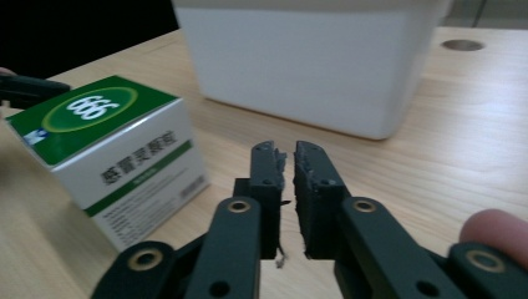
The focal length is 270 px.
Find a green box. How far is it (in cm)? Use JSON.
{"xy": [107, 133], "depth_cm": 13.4}
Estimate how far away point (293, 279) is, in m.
0.14
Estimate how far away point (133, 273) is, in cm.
5.1
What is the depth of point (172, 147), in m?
0.16
